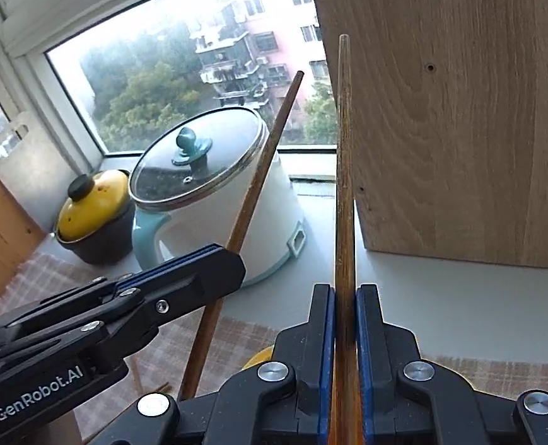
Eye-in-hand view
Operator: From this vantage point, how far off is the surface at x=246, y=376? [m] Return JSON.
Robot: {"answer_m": 0.082}
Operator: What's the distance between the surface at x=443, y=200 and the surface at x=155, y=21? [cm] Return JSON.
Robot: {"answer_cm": 46.7}
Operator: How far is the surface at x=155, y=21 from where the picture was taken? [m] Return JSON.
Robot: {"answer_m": 0.501}
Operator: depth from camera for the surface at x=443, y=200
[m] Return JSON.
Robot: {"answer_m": 0.337}
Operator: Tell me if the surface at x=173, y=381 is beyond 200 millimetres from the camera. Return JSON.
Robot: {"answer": true}
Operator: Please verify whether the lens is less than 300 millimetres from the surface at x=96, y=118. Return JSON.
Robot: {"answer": false}
